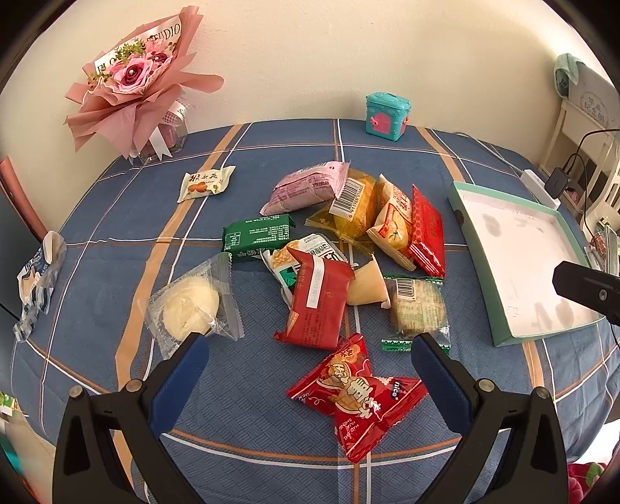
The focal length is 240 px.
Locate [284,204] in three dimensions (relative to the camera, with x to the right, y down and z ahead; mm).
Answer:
(-28, -72, 270)

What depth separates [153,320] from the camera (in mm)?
172

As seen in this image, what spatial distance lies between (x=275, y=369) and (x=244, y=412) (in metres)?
0.046

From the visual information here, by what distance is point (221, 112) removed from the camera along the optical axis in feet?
1.504

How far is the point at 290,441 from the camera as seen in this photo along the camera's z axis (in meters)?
0.147

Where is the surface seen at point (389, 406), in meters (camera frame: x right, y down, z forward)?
(0.052, 0.089, 0.127)

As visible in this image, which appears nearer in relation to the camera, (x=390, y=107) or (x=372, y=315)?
(x=372, y=315)

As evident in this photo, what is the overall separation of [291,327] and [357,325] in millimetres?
64

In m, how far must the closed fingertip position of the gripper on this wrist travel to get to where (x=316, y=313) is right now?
0.047

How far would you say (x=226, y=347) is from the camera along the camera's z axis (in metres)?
0.193

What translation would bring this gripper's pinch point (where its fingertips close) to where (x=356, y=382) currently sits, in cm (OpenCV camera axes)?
(3.0, 3.8, 0.5)

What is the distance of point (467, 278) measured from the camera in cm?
22.5

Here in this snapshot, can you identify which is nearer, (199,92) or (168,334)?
(168,334)

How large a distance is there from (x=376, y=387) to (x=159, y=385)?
0.122 meters

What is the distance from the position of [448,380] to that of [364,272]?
0.132 m

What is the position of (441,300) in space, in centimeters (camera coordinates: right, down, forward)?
(12.0, 3.0, 19.1)

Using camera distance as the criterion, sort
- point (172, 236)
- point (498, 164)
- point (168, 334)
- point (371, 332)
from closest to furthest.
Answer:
1. point (168, 334)
2. point (371, 332)
3. point (172, 236)
4. point (498, 164)

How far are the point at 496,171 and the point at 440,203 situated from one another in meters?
0.256

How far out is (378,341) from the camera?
193 millimetres

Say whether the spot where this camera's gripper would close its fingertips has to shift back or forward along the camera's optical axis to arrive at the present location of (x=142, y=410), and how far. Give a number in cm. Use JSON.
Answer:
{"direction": "back", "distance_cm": 8.0}

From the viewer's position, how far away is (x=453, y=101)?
1.298ft

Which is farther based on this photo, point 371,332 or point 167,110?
point 167,110

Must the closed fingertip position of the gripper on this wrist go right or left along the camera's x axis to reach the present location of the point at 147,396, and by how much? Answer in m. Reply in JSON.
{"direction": "left", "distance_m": 0.052}

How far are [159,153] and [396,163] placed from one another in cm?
45.9

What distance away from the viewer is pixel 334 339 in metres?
0.177

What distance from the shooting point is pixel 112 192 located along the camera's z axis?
367mm

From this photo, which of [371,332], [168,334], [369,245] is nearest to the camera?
[168,334]
